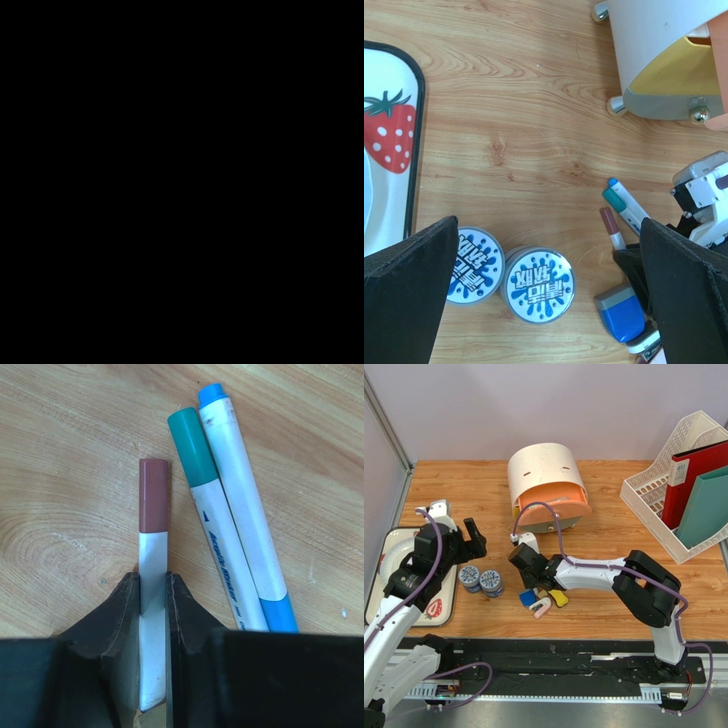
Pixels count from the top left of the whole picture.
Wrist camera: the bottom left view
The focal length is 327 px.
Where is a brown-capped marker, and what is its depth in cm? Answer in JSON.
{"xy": [153, 504], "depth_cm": 13.7}
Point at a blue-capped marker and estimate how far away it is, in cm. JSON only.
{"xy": [241, 500], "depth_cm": 13.4}
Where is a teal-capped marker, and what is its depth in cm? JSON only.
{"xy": [208, 516], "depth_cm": 13.7}
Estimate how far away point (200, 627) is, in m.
0.085
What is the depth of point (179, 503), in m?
0.145
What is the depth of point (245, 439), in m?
0.138
